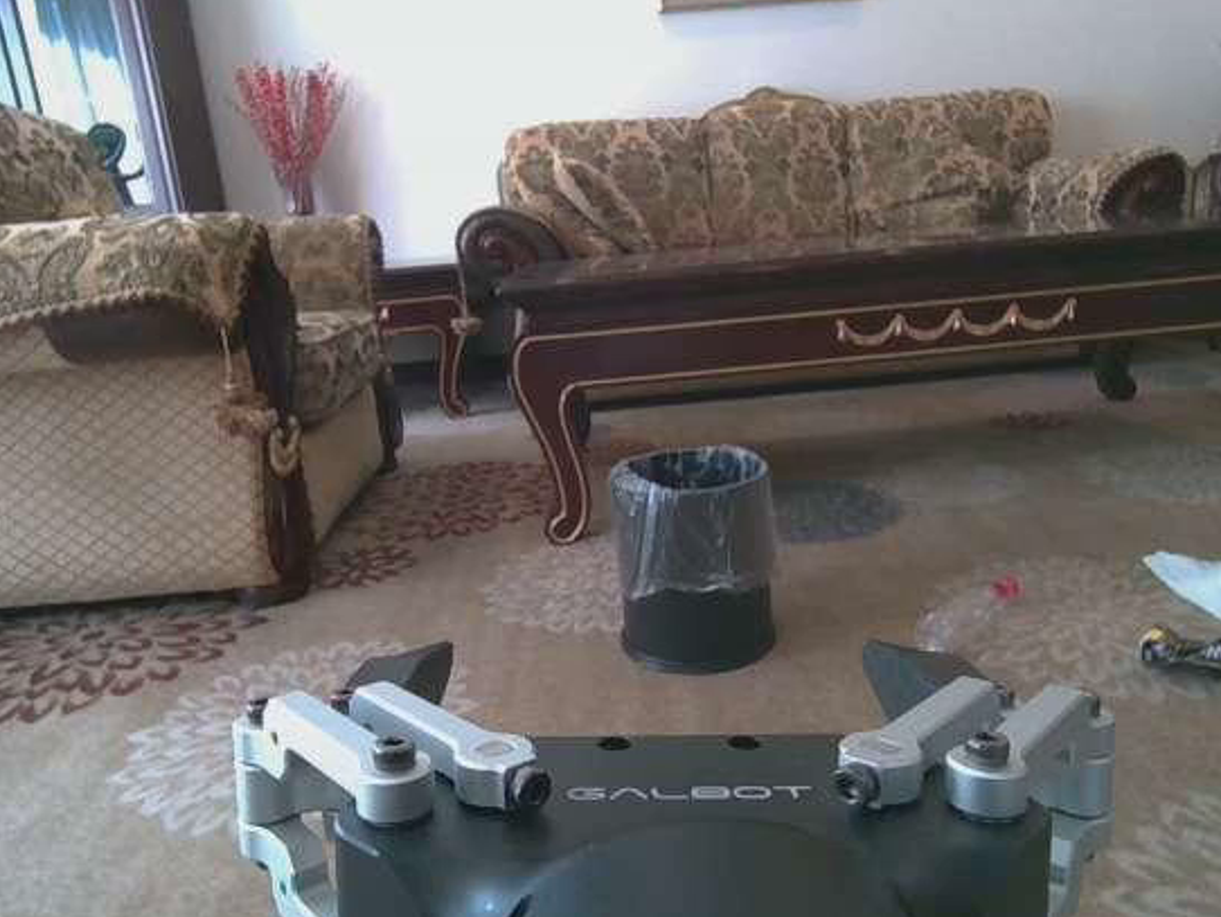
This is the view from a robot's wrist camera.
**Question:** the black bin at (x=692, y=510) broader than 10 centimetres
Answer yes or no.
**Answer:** yes

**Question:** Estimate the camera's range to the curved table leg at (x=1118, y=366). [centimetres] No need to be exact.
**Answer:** It's 242 centimetres away.

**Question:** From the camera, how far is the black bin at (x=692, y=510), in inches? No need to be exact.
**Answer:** It's about 45 inches away.

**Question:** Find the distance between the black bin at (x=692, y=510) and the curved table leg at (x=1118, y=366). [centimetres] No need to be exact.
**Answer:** roughly 184 centimetres

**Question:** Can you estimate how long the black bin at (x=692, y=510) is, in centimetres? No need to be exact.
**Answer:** Somewhere around 33 centimetres.

